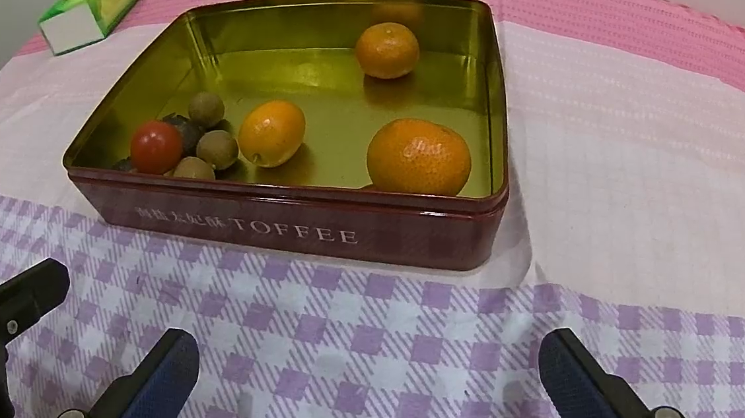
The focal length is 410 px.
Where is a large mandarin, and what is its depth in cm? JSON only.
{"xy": [419, 155], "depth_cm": 15.0}
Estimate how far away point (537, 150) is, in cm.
22.5
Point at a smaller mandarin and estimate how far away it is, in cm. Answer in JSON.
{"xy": [388, 50], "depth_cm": 25.0}
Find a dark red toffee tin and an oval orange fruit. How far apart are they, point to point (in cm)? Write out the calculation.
Dark red toffee tin: at (304, 230), depth ~ 17.8 cm
Oval orange fruit: at (273, 134), depth ~ 20.9 cm
Difference in the image plane ~ 5.5 cm
Depth difference = 20.9 - 17.8 = 3.1 cm
Total distance = sqrt(difference in the image plane**2 + depth difference**2) = sqrt(5.5**2 + 3.1**2) = 6.3 cm
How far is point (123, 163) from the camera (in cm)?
21.1
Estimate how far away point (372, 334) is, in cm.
17.2
